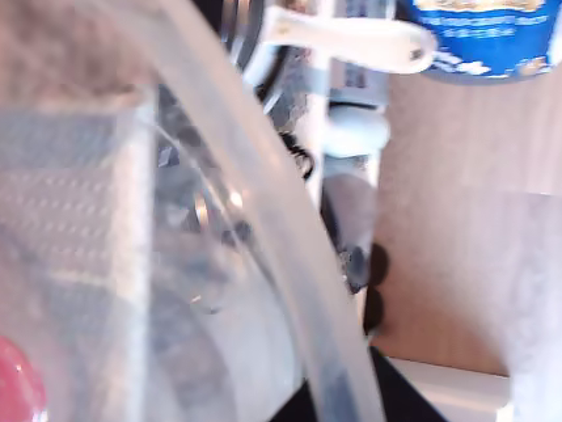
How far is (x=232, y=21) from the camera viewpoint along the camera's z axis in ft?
1.54

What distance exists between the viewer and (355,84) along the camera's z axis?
67.8cm

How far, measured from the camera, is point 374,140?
2.485 ft

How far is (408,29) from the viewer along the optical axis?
0.44 metres

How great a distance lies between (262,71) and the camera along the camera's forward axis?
0.50m

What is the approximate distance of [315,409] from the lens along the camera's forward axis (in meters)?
0.10

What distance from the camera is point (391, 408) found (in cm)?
9.8

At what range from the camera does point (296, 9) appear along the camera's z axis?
493 millimetres
